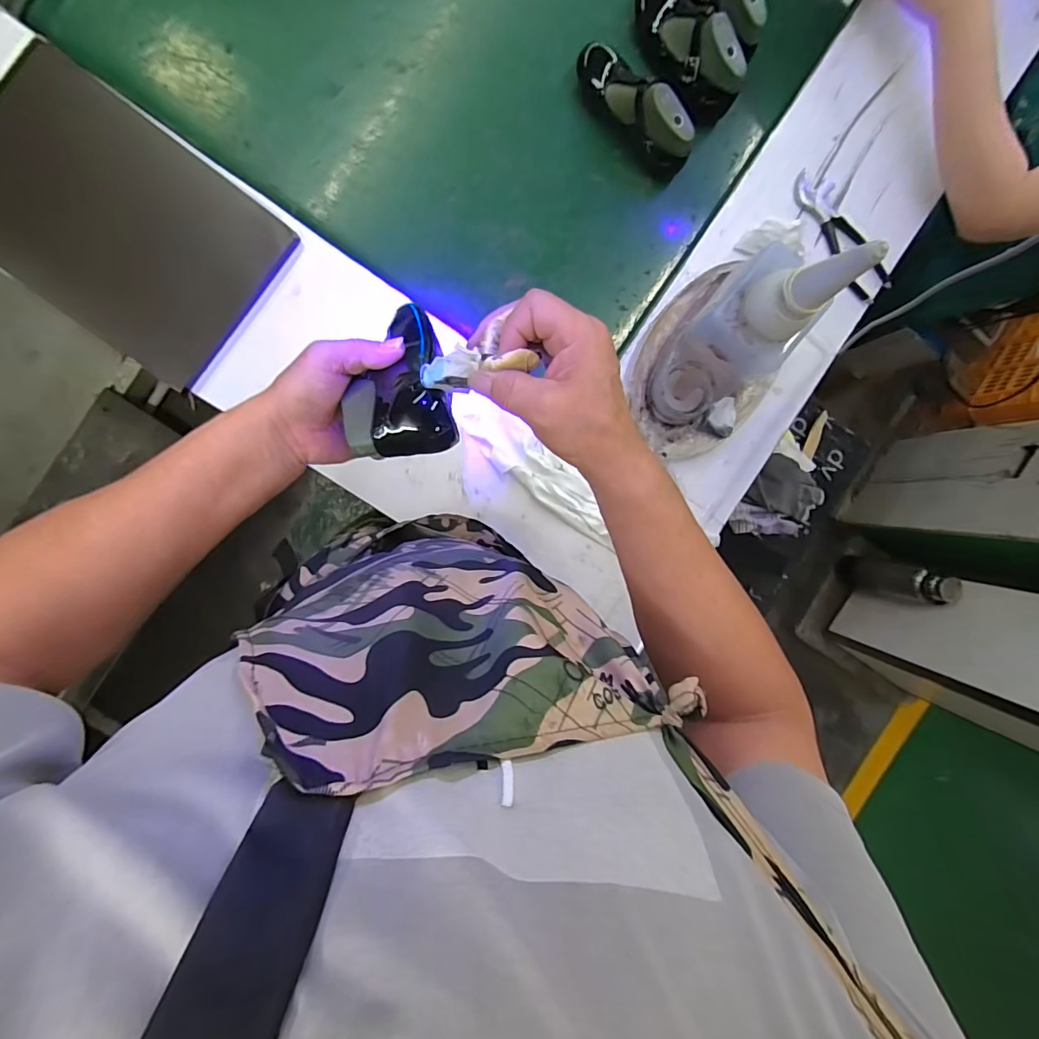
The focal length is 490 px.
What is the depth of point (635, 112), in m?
0.61
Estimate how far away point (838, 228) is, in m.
0.64
